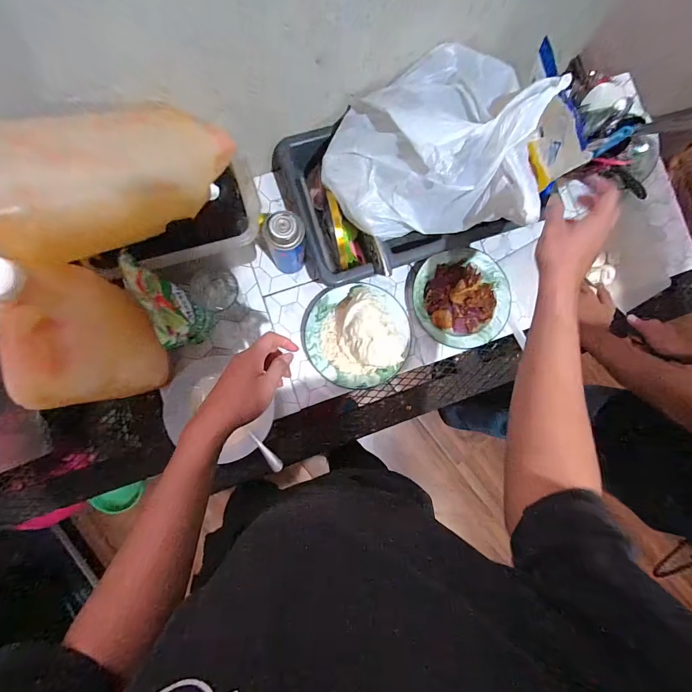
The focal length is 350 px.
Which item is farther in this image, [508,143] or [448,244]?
[448,244]

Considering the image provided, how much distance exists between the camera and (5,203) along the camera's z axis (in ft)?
1.198

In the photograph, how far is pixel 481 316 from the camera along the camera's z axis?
0.759 meters

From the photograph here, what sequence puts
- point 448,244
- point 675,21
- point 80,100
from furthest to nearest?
point 675,21
point 448,244
point 80,100

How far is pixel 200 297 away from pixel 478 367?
59.0 cm

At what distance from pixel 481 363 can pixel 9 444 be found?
90.7cm

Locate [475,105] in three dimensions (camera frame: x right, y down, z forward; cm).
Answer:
(19.7, -36.4, 53.3)

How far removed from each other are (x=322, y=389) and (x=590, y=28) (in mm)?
2052

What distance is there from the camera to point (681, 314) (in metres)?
0.793

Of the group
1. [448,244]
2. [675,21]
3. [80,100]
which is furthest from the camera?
[675,21]

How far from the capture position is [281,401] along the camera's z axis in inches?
28.27

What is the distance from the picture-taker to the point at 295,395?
0.727 meters

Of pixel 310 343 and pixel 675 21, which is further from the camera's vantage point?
pixel 675 21

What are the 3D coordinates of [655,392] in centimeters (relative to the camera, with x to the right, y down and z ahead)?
(52.3, 7.8, 59.6)

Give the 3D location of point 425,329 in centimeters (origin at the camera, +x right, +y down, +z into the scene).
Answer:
(16.4, -3.3, 72.5)

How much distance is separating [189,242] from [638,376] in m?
0.817

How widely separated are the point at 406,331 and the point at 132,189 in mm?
518

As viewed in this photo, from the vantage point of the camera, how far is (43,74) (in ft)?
1.362

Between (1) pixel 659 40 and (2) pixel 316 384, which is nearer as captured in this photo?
(2) pixel 316 384

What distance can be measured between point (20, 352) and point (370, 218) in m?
0.514

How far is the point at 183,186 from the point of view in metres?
0.546

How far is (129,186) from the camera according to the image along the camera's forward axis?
1.587 ft

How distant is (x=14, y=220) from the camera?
0.376 meters
